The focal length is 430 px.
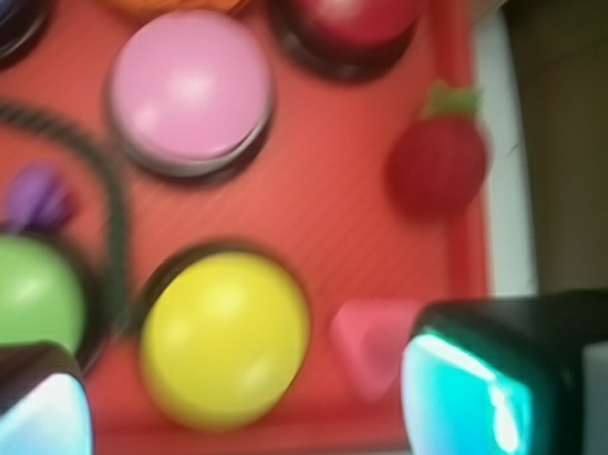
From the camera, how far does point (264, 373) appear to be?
0.622ft

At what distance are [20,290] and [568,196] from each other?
300 mm

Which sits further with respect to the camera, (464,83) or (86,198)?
(464,83)

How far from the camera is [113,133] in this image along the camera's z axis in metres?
0.203

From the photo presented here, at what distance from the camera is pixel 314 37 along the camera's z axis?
22.8 centimetres

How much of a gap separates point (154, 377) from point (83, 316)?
0.041m

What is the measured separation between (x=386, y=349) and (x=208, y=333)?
9.7cm

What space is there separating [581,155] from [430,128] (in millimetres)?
105

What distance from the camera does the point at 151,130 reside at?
0.618 feet

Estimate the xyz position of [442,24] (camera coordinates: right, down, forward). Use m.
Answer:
(0.085, -0.124, 0.263)

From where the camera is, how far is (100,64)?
0.215 meters

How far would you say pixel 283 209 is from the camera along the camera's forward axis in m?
0.236

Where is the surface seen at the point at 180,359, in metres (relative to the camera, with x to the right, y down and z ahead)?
(-0.053, 0.057, 0.181)

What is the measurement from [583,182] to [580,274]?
2.17 inches

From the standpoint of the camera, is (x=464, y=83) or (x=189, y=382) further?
(x=464, y=83)

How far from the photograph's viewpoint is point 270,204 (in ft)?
0.769

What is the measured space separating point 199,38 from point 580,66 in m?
0.220

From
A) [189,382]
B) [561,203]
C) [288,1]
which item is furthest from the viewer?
[561,203]

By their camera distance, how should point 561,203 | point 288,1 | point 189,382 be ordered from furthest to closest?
point 561,203, point 288,1, point 189,382

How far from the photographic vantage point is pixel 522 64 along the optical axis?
0.287m

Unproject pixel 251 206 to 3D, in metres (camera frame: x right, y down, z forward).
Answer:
(-0.028, -0.012, 0.232)

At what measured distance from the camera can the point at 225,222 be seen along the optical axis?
0.743ft
